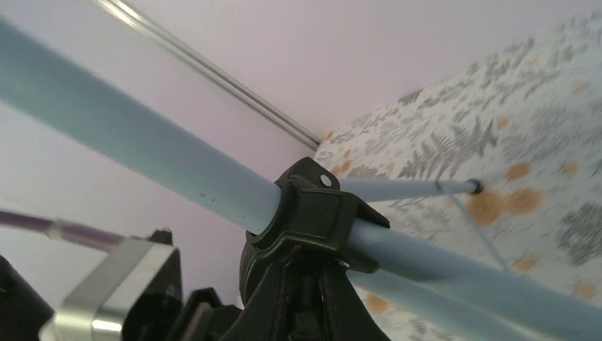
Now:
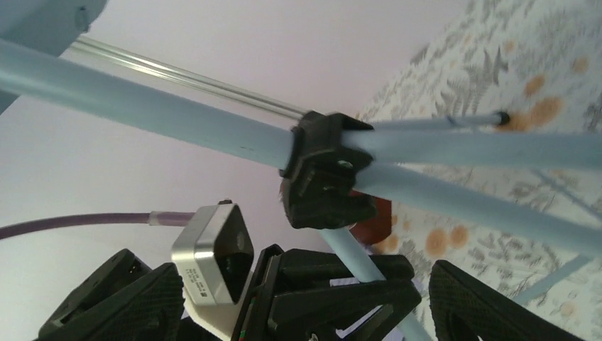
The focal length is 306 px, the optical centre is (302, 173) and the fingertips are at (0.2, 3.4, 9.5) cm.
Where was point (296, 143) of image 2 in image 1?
[282, 208]
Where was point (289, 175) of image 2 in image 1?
[259, 246]
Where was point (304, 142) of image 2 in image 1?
[294, 212]
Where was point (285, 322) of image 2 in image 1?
out of view
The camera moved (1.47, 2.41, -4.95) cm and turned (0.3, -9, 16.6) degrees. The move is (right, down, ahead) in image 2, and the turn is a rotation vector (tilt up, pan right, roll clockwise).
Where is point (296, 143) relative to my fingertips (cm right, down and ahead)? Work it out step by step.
Match in image 1: (282, 208)
Lens distortion: small
Corrected for the turn = (282, 208) rotated by (-0.3, 9, -16.6) degrees = (341, 207)
Shift in y = 207 - 143 = 64 px
Pixels from centre = 207 - 173 = 34 px
Depth = (focal length · move down - pixels from centre · move ahead) / shift = (306 · 2.41 - 34 · (-4.95)) / 64 = (737.46 - (-168.3)) / 64 = 905.76 / 64 = 14.2 cm
Right of the camera = (x - centre x) · depth / focal length = (296 - 302) · 14.2 / 306 = -0.3 cm
Down from the camera = (y - centre y) · depth / focal length = (143 - 173) · 14.2 / 306 = -1.4 cm
From the fingertips = (right, down, depth) - fingertips = (-0.3, -1.4, 14.2) - (0.2, 3.4, 9.5) = (-0.5, -4.8, 4.7) cm
Between the fingers? no
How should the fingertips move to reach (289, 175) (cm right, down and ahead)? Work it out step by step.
Match in image 1: (259, 246)
Lens distortion: small
Corrected for the turn = (259, 246) rotated by (-0.3, 9, -16.6) degrees = (329, 250)
Shift in y = 250 - 175 = 75 px
Pixels from centre = 250 - 173 = 77 px
Depth = (focal length · move down - pixels from centre · move ahead) / shift = (306 · 2.41 - 77 · (-4.95)) / 75 = (737.46 - (-381.15)) / 75 = 1118.61 / 75 = 14.9 cm
Right of the camera = (x - centre x) · depth / focal length = (289 - 302) · 14.9 / 306 = -0.6 cm
Down from the camera = (y - centre y) · depth / focal length = (175 - 173) · 14.9 / 306 = 0.1 cm
From the fingertips = (right, down, depth) - fingertips = (-0.6, 0.1, 14.9) - (0.2, 3.4, 9.5) = (-0.8, -3.3, 5.4) cm
Between the fingers? no
